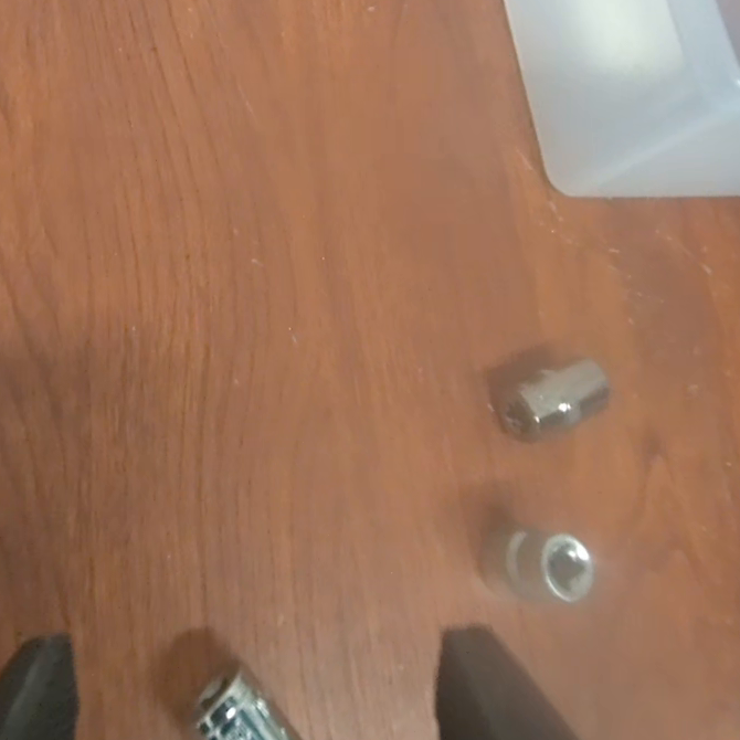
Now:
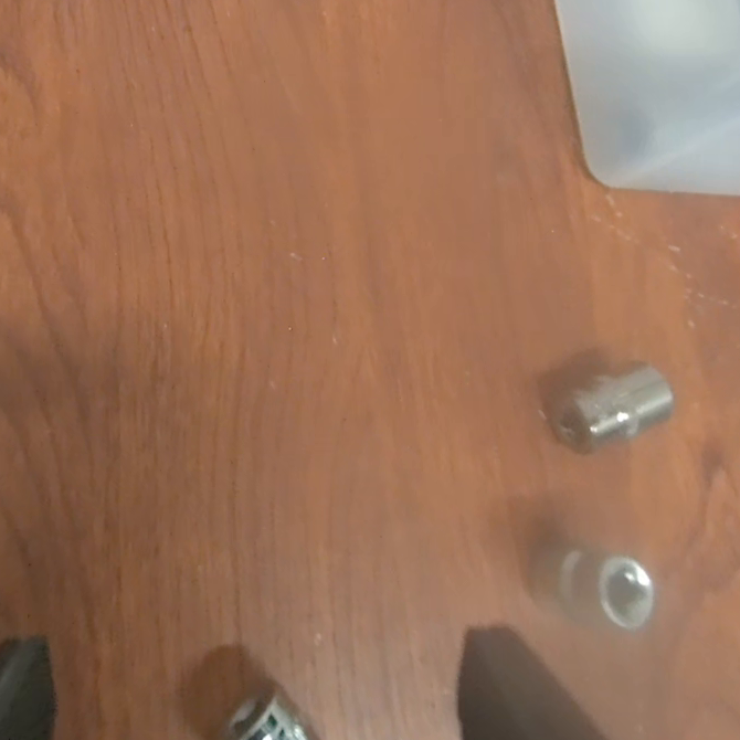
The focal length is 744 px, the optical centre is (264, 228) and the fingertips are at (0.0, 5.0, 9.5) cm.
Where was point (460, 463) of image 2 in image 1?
[414, 453]
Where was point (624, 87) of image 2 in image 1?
[574, 104]
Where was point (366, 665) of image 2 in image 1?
[326, 644]
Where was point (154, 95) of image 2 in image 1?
[121, 112]
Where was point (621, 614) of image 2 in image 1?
[563, 589]
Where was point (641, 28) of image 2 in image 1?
[588, 49]
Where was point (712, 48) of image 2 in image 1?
[653, 67]
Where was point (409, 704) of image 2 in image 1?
[367, 680]
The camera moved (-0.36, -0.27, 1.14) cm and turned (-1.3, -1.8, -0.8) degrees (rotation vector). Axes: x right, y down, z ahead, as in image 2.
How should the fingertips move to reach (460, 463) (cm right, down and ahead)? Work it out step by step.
Match in image 1: (414, 453)
Lens distortion: small
Without the rotation = (414, 453) rotated by (1.3, 1.8, 0.8) degrees = (434, 438)
Disparity in x = 434 - 460 = -26 px
Pixels from centre = 434 - 264 = 170 px
Depth = (focal length × move right - pixels from centre × move ahead) / disparity = (744 × (-0.36) - 170 × 1.14) / (-26) = (-267.84 - 193.8) / (-26) = -461.64 / (-26) = 17.8 cm
Right of the camera ≈ 4.7 cm
Down from the camera ≈ 5.3 cm
From the fingertips = (right, down, depth) - fingertips = (4.7, 5.3, 17.8) - (0.0, 5.0, 9.5) = (4.7, 0.3, 8.3) cm
Between the fingers? no
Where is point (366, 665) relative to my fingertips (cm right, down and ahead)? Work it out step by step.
Match in image 1: (326, 644)
Lens distortion: small
Without the rotation = (326, 644) rotated by (1.3, 1.8, 0.8) degrees = (343, 624)
Disparity in y = 624 - 665 = -41 px
Pixels from centre = 624 - 228 = 396 px
Depth = (focal length × move down - pixels from centre × move ahead) / disparity = (744 × (-0.27) - 396 × 1.14) / (-41) = (-200.88 - 451.44) / (-41) = -652.32 / (-41) = 15.9 cm
Right of the camera ≈ 2.2 cm
Down from the camera ≈ 8.7 cm
From the fingertips = (right, down, depth) - fingertips = (2.2, 8.7, 15.9) - (0.0, 5.0, 9.5) = (2.2, 3.7, 6.4) cm
Between the fingers? no
